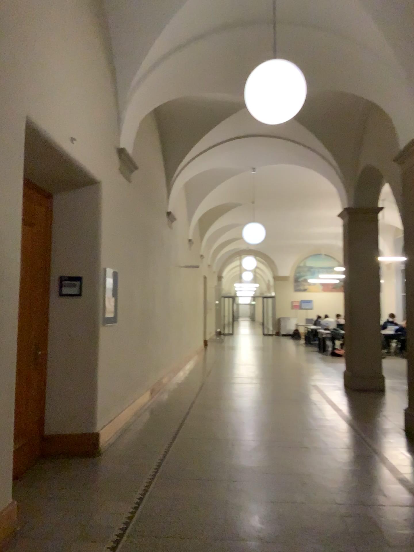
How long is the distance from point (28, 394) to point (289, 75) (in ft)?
11.4

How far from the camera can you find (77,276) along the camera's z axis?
459 centimetres

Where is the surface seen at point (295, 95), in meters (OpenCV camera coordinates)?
(0.72, -1.41, 3.73)

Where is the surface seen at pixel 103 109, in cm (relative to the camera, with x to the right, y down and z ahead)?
(-109, -170, 493)

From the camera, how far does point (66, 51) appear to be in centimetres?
388

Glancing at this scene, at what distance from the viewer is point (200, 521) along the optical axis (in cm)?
303

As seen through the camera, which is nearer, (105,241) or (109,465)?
(109,465)

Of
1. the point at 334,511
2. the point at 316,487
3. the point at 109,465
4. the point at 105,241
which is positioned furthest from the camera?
the point at 105,241

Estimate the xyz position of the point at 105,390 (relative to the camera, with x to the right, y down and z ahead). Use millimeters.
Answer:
(-1042, 1248, 4801)

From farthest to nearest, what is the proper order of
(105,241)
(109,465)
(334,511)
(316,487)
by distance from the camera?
(105,241), (109,465), (316,487), (334,511)

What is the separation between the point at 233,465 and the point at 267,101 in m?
3.07

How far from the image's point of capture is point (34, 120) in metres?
3.20

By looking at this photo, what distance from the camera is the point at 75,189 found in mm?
4637

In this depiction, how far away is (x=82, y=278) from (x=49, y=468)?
1741mm

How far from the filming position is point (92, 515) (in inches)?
122

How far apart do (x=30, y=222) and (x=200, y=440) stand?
2723 millimetres

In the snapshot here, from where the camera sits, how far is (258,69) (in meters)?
3.59

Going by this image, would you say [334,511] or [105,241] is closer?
[334,511]

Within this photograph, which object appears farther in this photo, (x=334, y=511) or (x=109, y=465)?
(x=109, y=465)

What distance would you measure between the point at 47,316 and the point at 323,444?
3.00m

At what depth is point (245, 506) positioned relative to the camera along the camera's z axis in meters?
3.25

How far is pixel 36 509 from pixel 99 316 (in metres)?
1.86

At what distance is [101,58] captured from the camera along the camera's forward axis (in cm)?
495
